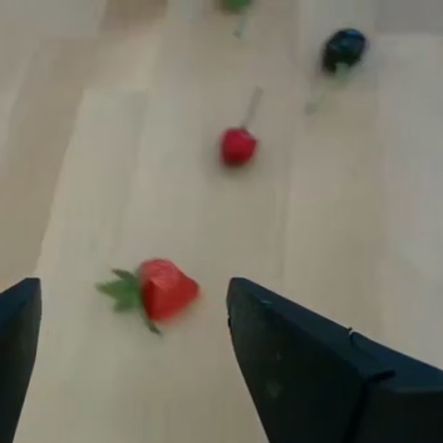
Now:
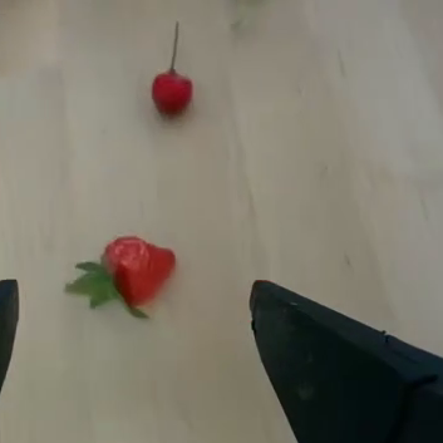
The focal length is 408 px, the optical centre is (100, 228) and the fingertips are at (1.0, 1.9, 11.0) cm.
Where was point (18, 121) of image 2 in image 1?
[96, 133]
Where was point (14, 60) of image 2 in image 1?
[108, 80]
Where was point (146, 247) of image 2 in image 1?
[177, 273]
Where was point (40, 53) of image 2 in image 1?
[133, 79]
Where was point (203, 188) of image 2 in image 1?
[242, 238]
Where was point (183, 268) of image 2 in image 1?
[203, 301]
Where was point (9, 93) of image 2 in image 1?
[95, 108]
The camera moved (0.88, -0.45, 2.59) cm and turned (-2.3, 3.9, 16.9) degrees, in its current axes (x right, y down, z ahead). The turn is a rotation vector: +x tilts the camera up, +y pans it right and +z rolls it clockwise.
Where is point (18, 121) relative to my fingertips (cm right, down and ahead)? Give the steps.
Same point in image 1: (96, 133)
Lens distortion: small
With the camera's turn undone = (96, 133) rotated by (2.3, -3.9, -16.9) degrees = (38, 125)
Shift in x = 38 - 18 = 20 px
Pixels from centre = 38 - 100 = -62 px
Depth = (focal length × move right - pixels from centre × move ahead) / shift = (408 × 0.88 - (-62) × 2.59) / 20 = (359.04 - (-160.58)) / 20 = 519.62 / 20 = 26.0 cm
Right of the camera = (x - centre x) × depth / focal length = (18 - 100) × 26.0 / 408 = -5.2 cm
Down from the camera = (y - centre y) × depth / focal length = (121 - 228) × 26.0 / 408 = -6.8 cm
Offset = (right, down, depth) - fingertips = (-5.2, -6.8, 26.0) - (1.0, 1.9, 11.0) = (-6.2, -8.7, 15.0) cm
Would closing now pinch that exact spot? no
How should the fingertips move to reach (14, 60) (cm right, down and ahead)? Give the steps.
Same point in image 1: (108, 80)
Lens distortion: small
With the camera's turn undone = (108, 80) rotated by (2.3, -3.9, -16.9) degrees = (34, 69)
Shift in x = 34 - 14 = 20 px
Pixels from centre = 34 - 100 = -66 px
Depth = (focal length × move right - pixels from centre × move ahead) / shift = (408 × 0.88 - (-66) × 2.59) / 20 = (359.04 - (-170.94)) / 20 = 529.98 / 20 = 26.5 cm
Right of the camera = (x - centre x) × depth / focal length = (14 - 100) × 26.5 / 408 = -5.6 cm
Down from the camera = (y - centre y) × depth / focal length = (60 - 228) × 26.5 / 408 = -10.9 cm
Offset = (right, down, depth) - fingertips = (-5.6, -10.9, 26.5) - (1.0, 1.9, 11.0) = (-6.6, -12.8, 15.5) cm
Would closing now pinch that exact spot? no
